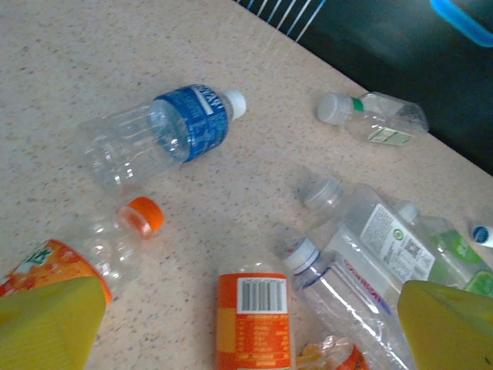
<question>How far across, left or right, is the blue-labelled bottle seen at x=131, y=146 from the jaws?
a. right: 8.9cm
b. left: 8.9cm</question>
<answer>b. left: 8.9cm</answer>
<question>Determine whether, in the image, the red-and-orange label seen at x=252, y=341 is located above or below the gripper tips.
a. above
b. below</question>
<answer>b. below</answer>
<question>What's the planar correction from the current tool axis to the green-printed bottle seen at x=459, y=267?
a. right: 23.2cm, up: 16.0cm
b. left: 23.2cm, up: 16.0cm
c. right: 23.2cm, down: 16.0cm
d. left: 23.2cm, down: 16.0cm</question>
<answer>c. right: 23.2cm, down: 16.0cm</answer>
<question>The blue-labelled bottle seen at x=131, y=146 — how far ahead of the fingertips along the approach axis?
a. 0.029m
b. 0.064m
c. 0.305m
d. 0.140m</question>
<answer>d. 0.140m</answer>
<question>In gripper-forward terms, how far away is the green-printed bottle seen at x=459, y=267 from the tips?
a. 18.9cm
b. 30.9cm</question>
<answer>a. 18.9cm</answer>
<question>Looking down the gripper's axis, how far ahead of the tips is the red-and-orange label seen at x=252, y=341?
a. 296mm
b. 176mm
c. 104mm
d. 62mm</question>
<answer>d. 62mm</answer>
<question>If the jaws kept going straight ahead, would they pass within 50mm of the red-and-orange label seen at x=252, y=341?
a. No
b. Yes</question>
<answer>a. No</answer>
